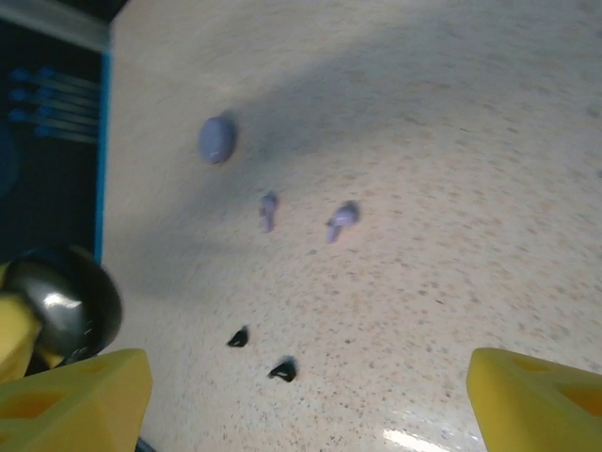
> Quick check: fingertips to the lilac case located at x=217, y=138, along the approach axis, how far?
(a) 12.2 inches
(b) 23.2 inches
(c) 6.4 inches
(a) 12.2 inches
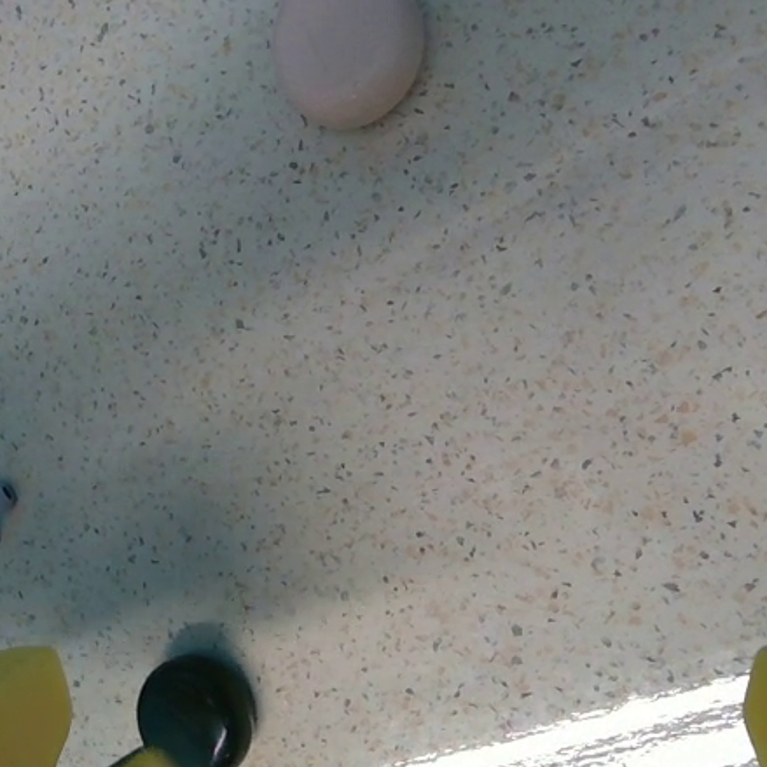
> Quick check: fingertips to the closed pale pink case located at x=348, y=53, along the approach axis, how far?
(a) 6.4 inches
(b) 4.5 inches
(a) 6.4 inches
